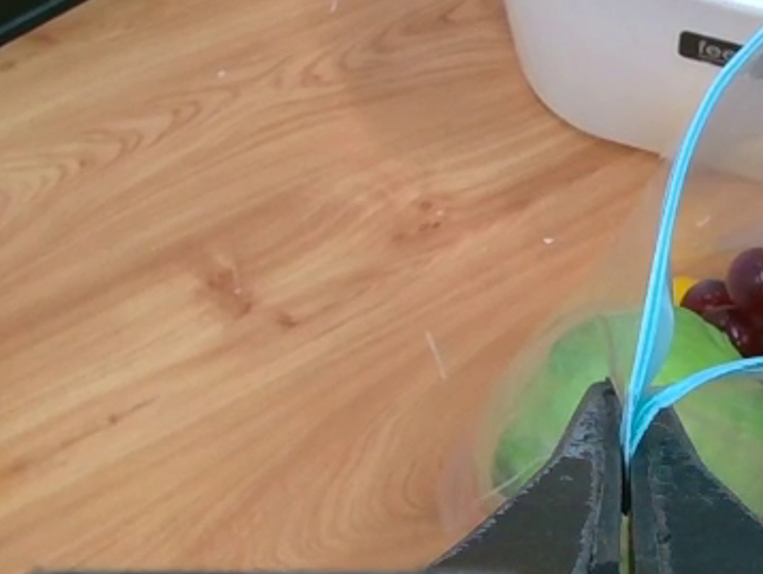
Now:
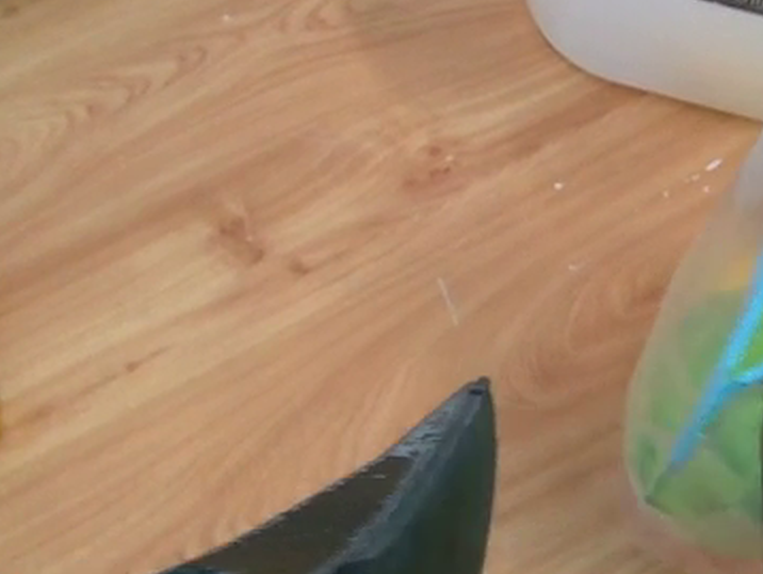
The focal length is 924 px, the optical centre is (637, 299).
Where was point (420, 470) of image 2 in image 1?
on the gripper
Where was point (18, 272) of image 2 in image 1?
[2, 323]
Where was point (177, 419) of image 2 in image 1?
[158, 473]
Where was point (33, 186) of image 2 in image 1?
[21, 238]
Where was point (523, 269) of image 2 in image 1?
[512, 324]
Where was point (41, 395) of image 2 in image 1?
[19, 448]
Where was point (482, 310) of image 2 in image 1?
[470, 364]
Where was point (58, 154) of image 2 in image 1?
[48, 206]
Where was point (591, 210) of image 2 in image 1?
[581, 265]
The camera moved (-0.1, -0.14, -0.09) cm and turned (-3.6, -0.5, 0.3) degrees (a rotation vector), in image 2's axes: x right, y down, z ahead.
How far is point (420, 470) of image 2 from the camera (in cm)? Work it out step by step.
Same point in image 1: it moves with the camera, so can't triangulate
Depth by eye ≈ 10.6 cm
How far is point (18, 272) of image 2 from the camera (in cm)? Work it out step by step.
Same point in image 1: (2, 323)
Lens distortion: too large to triangulate
Depth by eye ≈ 38.5 cm
